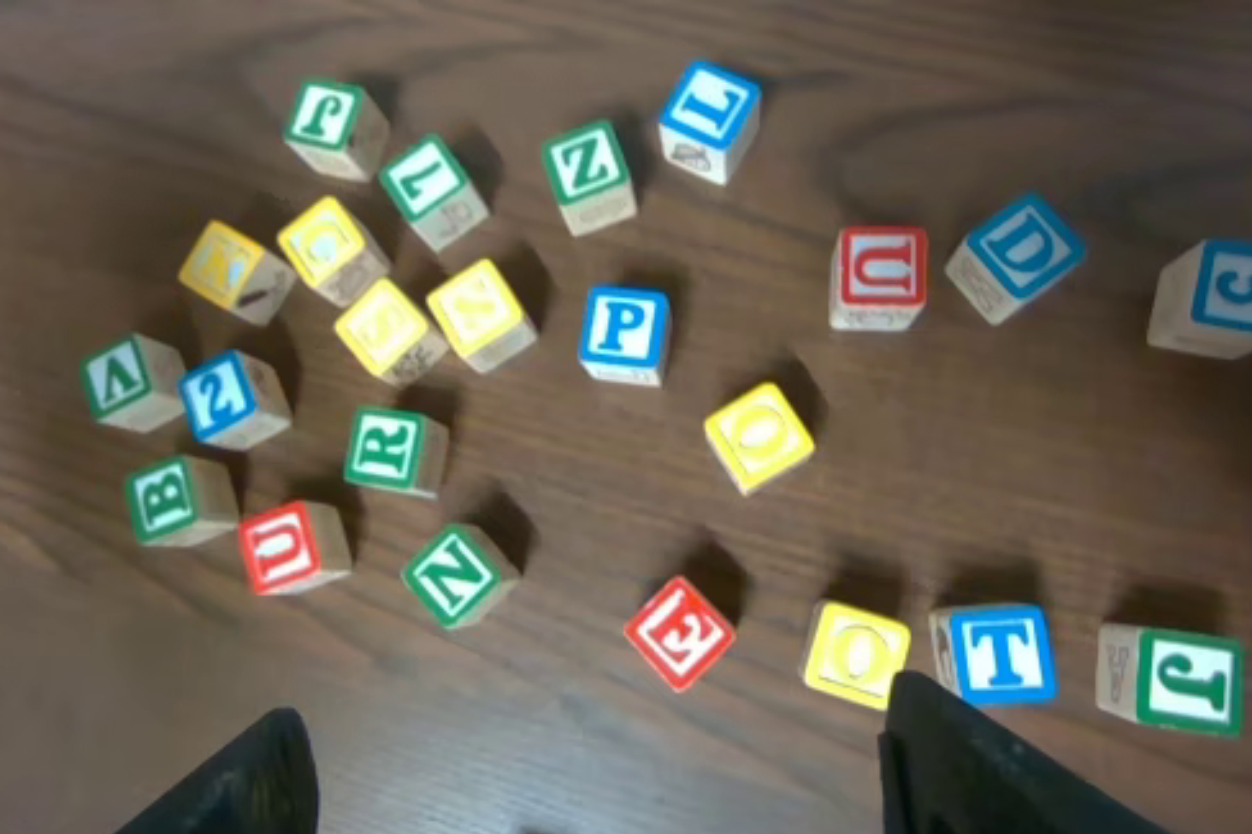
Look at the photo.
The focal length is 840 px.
What would you say the width of the cube at (x=624, y=322) is? Answer: 1.3 inches
how far between the wooden block at (x=134, y=370) and the cube at (x=624, y=322) Answer: 8.2 inches
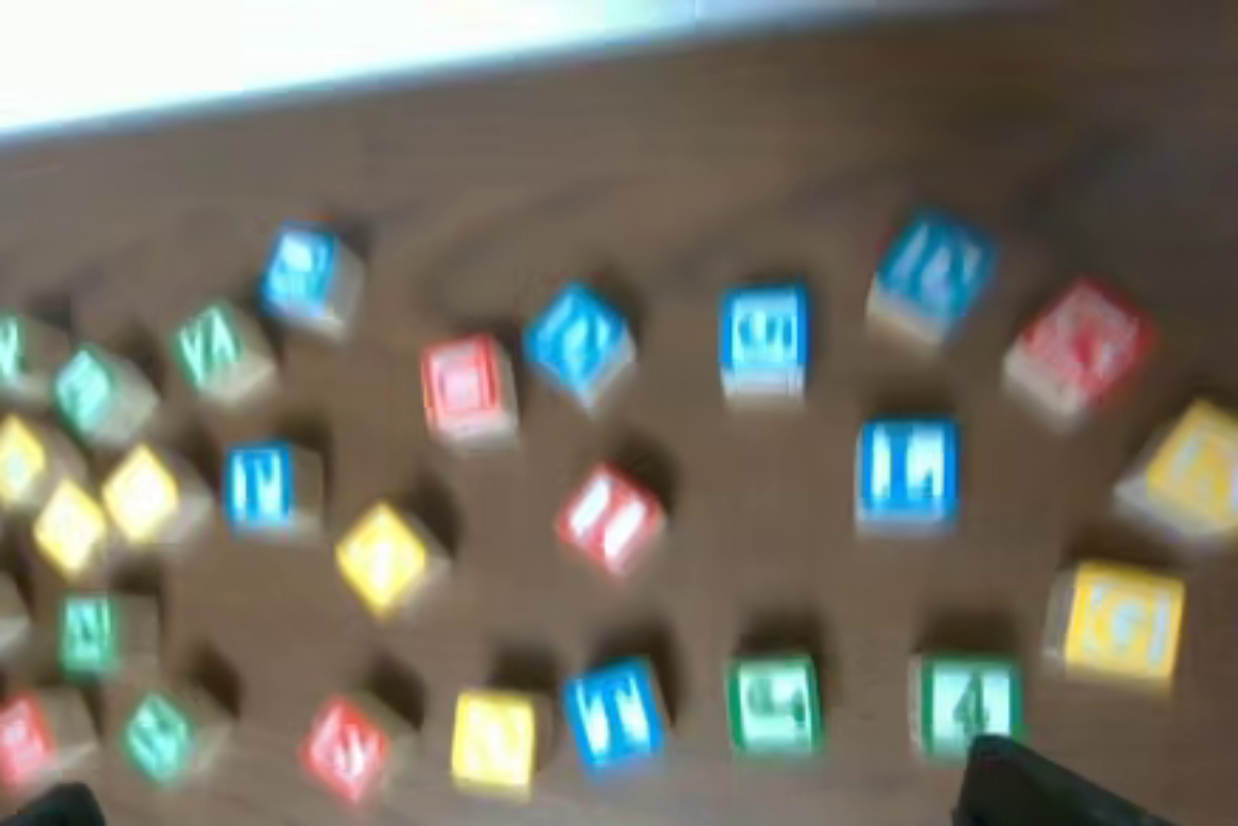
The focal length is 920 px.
What would you say the width of the green cube at (x=775, y=705) is? Answer: 1.1 inches
